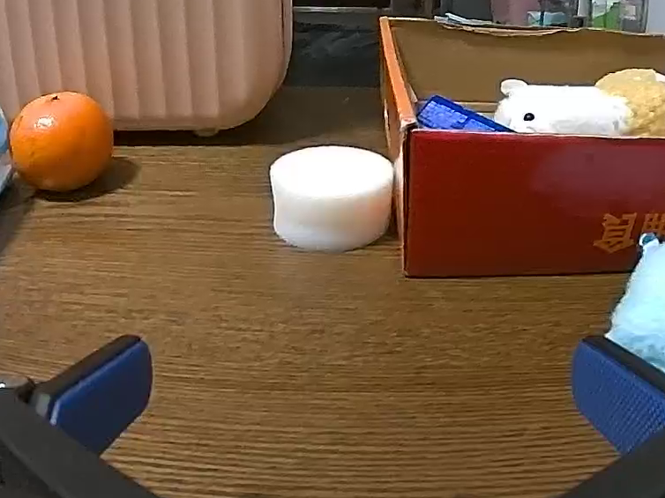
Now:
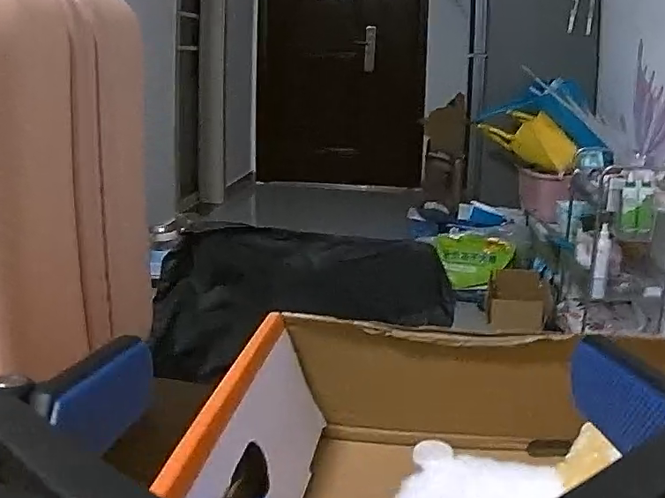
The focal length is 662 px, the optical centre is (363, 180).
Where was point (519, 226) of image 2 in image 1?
hidden
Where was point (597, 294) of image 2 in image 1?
hidden
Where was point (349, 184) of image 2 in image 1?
[320, 7]
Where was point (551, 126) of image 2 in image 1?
out of view
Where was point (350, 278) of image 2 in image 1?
[369, 61]
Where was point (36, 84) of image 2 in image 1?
out of view
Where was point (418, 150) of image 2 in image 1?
out of view
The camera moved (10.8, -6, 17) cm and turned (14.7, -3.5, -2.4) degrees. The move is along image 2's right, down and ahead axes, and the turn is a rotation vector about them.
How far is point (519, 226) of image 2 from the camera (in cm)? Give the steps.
Match in image 1: hidden, so can't triangulate
Depth by eye ~ 265.0 cm
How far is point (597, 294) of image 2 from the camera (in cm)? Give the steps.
Match in image 1: hidden, so can't triangulate
Depth by eye ~ 182.9 cm
